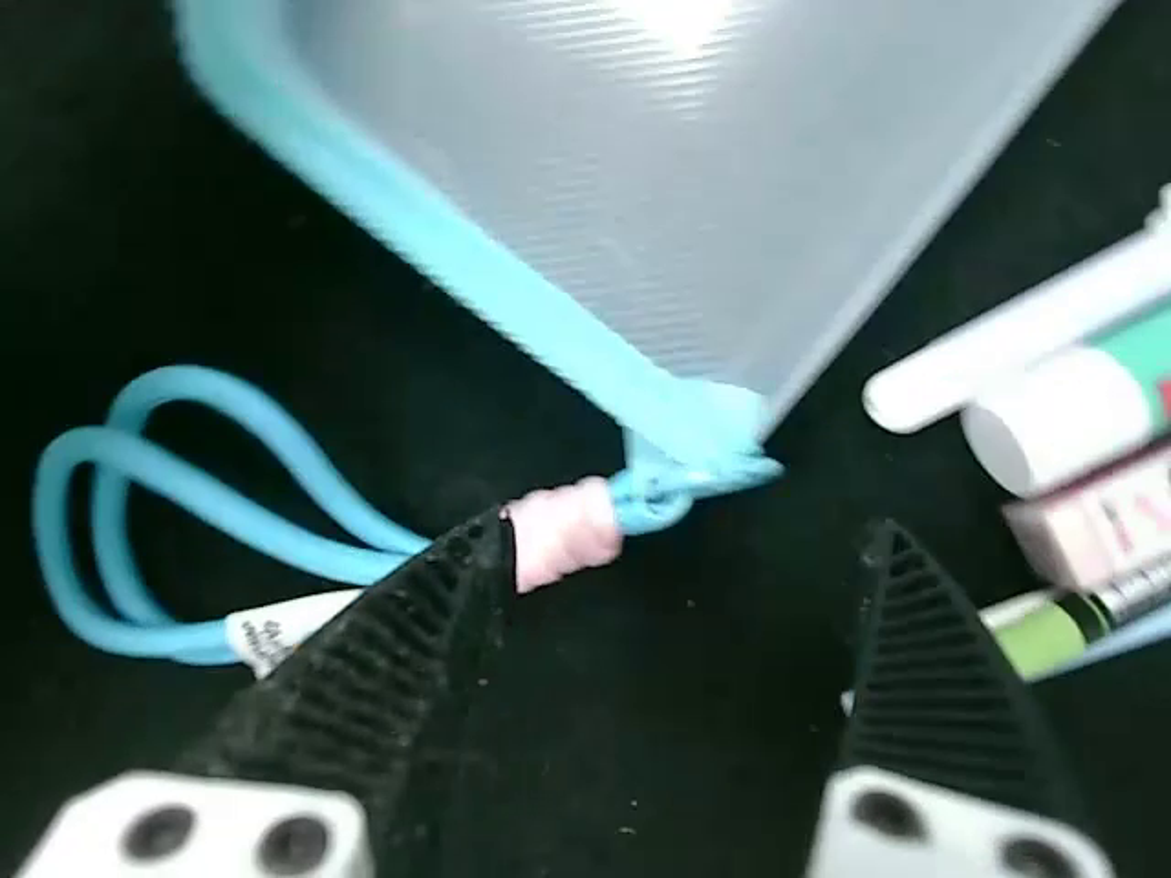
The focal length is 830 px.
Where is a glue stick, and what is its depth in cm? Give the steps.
Pixel: (1091, 403)
Edges: (1059, 352), (1111, 459)
Span in pixels = sqrt((1111 - 1059)**2 + (459 - 352)**2) = 119 px
Real span ~ 2.2 cm
Depth = focal length * real span / span in pixels = 830 * 2.2 / 119 = 15.3 cm
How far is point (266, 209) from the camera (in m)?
0.16
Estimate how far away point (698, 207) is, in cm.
16.1
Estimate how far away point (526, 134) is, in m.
0.16
